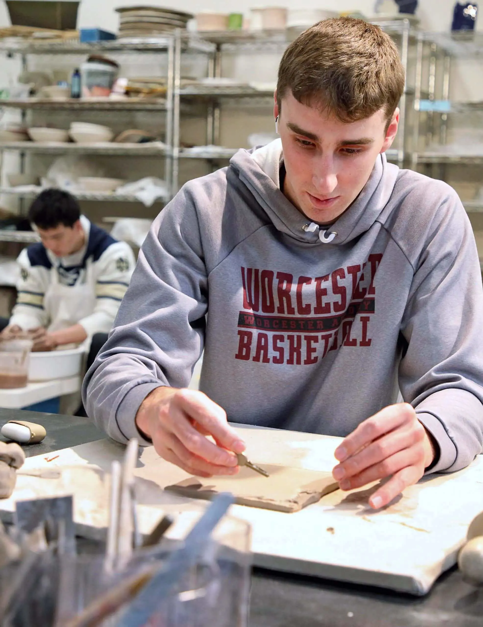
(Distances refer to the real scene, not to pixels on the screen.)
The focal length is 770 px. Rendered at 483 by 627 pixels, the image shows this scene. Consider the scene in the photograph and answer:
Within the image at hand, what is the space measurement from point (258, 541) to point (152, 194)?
143 inches

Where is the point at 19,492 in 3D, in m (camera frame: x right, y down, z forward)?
(-0.22, 0.18, 0.76)

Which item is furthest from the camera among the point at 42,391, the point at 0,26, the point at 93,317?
the point at 0,26

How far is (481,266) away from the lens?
12.3ft

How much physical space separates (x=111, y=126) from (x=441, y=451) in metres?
4.14

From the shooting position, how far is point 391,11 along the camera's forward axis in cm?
389

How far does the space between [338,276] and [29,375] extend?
4.80ft

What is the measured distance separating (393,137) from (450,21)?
10.5ft

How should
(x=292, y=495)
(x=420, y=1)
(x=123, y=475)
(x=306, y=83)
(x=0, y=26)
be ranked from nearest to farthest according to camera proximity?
1. (x=123, y=475)
2. (x=292, y=495)
3. (x=306, y=83)
4. (x=420, y=1)
5. (x=0, y=26)

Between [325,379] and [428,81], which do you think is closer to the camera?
[325,379]

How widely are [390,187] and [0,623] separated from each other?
1.05 meters

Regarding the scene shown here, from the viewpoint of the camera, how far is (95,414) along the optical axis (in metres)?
1.09

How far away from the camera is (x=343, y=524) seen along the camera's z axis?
77 centimetres

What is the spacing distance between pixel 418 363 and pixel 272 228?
1.10ft

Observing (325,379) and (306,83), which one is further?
(325,379)

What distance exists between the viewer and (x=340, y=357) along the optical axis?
4.16 ft

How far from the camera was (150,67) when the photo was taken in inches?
183

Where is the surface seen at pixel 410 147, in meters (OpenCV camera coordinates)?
(0.90, -0.89, 4.12)

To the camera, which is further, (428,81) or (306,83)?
(428,81)

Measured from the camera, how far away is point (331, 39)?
1.12 m

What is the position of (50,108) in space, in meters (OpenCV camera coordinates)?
(-1.17, -1.25, 4.73)

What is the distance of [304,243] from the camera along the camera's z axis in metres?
1.29

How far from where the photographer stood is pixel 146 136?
425cm
